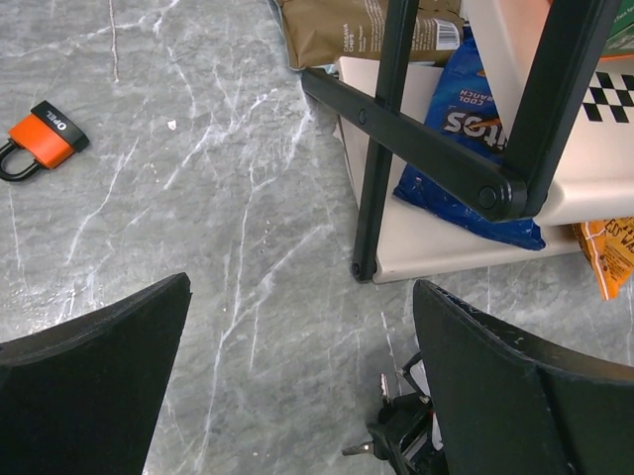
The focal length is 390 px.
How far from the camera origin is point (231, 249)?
0.368 meters

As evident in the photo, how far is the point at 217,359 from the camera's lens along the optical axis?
1.114ft

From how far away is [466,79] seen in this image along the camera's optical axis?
440 mm

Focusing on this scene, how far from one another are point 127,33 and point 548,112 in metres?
0.401

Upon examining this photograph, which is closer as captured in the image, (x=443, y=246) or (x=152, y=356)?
(x=152, y=356)

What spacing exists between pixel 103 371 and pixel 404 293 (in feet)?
1.163

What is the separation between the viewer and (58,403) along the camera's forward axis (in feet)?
0.247

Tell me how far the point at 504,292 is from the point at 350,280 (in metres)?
0.197

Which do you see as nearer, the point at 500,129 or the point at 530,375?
the point at 530,375

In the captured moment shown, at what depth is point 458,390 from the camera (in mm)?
101

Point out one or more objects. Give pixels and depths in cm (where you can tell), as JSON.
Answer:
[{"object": "blue snack bag", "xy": [464, 102], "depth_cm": 42.7}, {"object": "orange-and-black padlock", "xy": [44, 138], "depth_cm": 32.4}, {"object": "keys", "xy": [381, 450]}]

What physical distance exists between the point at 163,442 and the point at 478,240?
364 mm

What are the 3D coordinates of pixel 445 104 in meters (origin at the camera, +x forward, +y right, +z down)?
(0.430, 0.145, -0.151)

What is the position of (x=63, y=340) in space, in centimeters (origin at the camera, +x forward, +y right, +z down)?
(8.4, -5.5, 2.2)

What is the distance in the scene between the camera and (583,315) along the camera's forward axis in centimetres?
48.2

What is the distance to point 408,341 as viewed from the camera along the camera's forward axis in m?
0.400

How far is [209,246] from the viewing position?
1.190 ft

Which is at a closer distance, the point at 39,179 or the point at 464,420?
the point at 464,420
